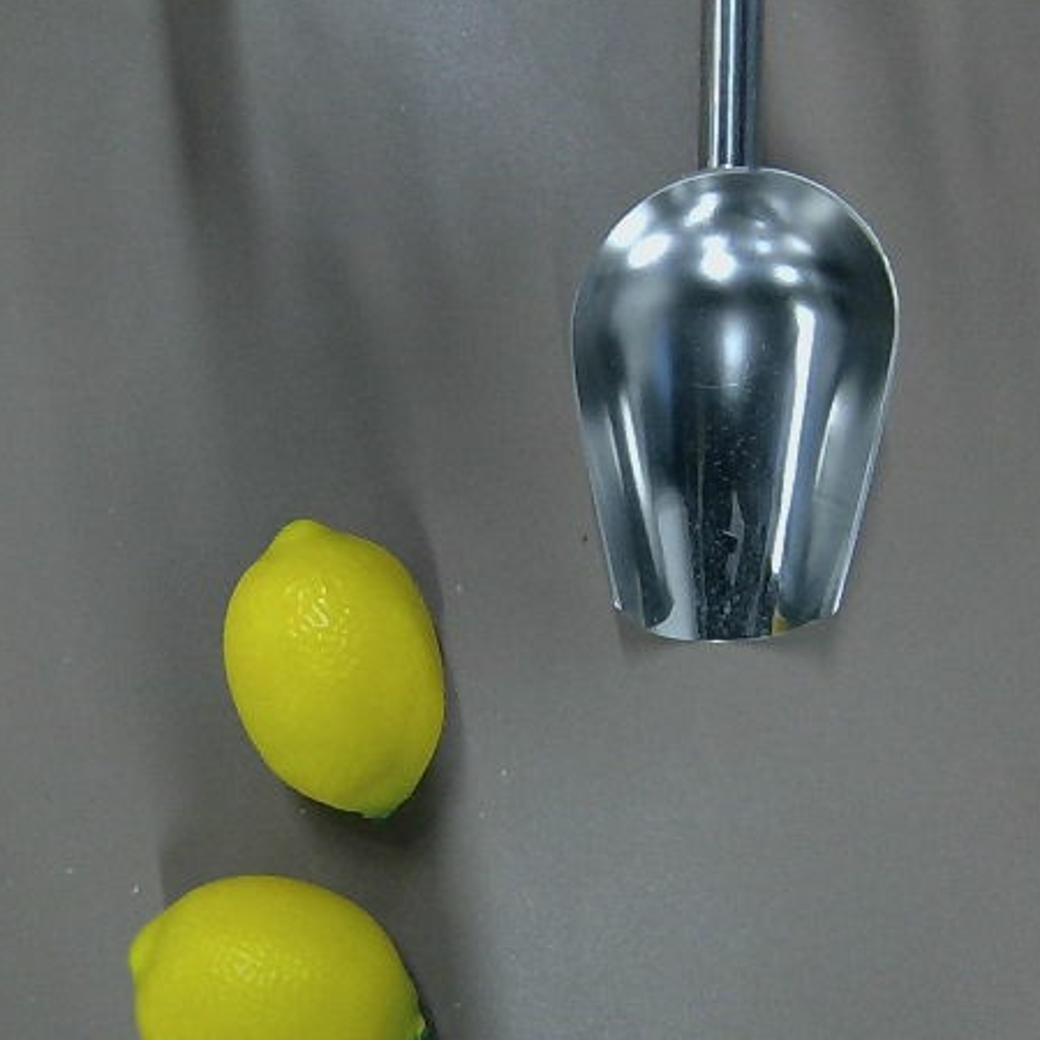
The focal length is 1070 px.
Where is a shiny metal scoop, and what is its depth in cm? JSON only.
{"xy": [733, 313], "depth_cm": 32.4}
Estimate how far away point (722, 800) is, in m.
0.352
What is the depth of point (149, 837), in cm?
36.9
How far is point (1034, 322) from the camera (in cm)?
34.8
